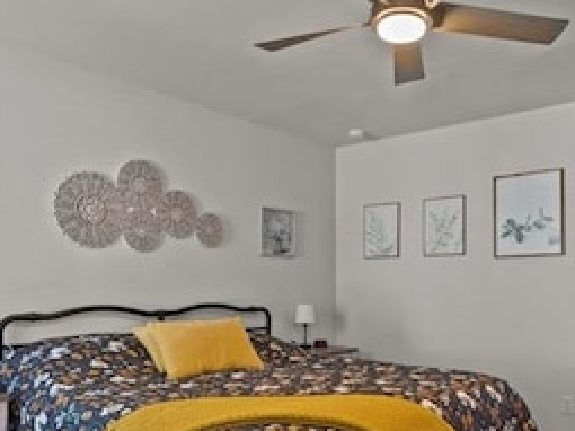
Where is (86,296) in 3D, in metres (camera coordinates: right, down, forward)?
(-1.26, 0.54, 4.00)

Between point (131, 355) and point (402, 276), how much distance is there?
2.57 m

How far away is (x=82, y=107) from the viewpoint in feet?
13.5

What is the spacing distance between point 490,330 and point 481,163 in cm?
136

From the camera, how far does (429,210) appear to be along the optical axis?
5.17m

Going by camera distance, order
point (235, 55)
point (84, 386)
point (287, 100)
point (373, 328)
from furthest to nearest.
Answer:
1. point (373, 328)
2. point (287, 100)
3. point (235, 55)
4. point (84, 386)

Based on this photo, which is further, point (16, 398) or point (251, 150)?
point (251, 150)

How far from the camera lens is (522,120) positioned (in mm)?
4678

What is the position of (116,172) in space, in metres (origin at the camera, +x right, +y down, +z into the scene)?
(-1.12, -0.26, 4.24)

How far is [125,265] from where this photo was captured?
421 centimetres

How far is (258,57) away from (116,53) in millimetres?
834

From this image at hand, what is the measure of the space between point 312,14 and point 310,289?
289 centimetres

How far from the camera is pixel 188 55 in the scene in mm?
3778

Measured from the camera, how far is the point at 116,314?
162 inches

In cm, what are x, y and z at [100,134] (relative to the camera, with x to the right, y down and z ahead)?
(-119, -50, 419)

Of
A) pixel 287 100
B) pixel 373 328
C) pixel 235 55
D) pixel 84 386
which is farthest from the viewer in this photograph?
pixel 373 328

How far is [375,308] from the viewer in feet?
17.9

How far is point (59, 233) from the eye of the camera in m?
3.91

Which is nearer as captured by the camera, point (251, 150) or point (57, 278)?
point (57, 278)

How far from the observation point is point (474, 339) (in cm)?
476

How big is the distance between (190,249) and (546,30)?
9.66ft

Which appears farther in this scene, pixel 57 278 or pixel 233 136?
pixel 233 136

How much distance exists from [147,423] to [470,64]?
9.12ft
